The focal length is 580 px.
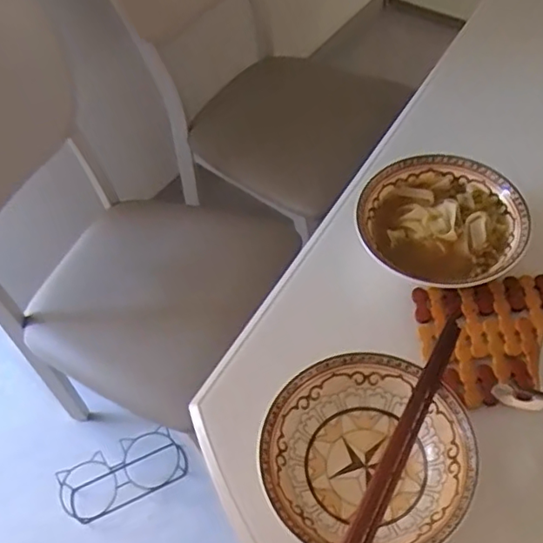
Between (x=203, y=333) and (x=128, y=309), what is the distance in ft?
0.45

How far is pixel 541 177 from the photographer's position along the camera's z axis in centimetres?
90.4

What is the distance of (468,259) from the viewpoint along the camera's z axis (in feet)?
1.97

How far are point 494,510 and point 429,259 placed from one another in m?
0.28

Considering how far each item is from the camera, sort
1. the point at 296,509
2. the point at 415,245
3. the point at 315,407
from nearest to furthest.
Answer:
the point at 296,509, the point at 315,407, the point at 415,245

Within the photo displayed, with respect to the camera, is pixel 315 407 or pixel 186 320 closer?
pixel 315 407

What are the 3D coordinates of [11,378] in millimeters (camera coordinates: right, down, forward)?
(-645, 266, 1469)

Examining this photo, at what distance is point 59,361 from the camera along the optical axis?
1.05 meters

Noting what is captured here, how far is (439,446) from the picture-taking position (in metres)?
0.50

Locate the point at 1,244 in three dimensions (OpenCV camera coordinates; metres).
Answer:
(-0.502, -0.050, 1.116)

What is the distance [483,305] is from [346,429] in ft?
0.66

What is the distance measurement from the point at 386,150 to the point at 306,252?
0.20 metres

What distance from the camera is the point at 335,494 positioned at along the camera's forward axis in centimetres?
50.3

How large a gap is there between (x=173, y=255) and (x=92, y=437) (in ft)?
1.73

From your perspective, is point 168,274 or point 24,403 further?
point 24,403

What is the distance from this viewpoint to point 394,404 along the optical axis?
1.741ft

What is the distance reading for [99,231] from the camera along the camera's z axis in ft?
3.82

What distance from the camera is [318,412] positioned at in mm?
531

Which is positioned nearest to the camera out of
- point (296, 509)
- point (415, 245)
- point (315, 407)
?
point (296, 509)

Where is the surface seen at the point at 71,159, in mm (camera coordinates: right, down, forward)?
(-350, -195, 1055)

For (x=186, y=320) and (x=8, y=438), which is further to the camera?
(x=8, y=438)

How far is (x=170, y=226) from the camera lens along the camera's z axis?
114.4 centimetres

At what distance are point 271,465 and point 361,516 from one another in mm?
88
